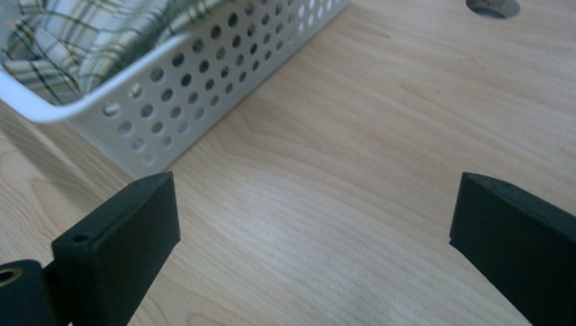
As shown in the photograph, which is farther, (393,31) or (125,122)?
(393,31)

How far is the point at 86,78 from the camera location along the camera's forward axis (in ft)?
0.563

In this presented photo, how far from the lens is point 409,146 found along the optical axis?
0.209m

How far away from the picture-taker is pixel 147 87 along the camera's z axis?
15.7cm

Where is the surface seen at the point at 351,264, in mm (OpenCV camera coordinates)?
(36, 58, 168)

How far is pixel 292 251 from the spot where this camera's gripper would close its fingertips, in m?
0.077

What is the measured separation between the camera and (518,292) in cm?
7.0

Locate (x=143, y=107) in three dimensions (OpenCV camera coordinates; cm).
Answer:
(-8.0, -3.0, 16.3)

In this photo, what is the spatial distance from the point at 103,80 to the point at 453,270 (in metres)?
0.225

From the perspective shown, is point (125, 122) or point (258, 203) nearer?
point (125, 122)

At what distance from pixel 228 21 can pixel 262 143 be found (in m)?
0.083

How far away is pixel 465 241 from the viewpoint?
0.277ft

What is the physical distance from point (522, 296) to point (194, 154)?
193 millimetres

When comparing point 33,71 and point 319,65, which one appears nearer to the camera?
point 33,71

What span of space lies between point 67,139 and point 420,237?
264 millimetres

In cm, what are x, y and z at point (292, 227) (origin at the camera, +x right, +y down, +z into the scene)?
(0.3, 4.0, 18.2)

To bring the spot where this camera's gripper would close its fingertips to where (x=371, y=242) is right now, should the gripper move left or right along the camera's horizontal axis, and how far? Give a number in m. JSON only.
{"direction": "right", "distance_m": 0.041}

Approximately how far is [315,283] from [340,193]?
0.190ft

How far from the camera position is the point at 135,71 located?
5.75 inches

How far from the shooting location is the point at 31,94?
135mm

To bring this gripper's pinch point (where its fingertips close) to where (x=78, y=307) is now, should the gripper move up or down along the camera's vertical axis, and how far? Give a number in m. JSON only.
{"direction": "down", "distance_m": 0.022}

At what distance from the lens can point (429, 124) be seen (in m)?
0.219

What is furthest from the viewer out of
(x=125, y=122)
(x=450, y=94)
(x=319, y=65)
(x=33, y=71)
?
(x=319, y=65)

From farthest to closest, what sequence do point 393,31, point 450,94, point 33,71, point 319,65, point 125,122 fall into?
point 393,31 → point 319,65 → point 450,94 → point 33,71 → point 125,122

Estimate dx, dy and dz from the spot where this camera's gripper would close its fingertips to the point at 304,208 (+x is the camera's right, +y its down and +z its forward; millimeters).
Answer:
(2, 23, 75)

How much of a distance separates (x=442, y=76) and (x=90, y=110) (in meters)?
0.250

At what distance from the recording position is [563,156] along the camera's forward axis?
19.9 centimetres
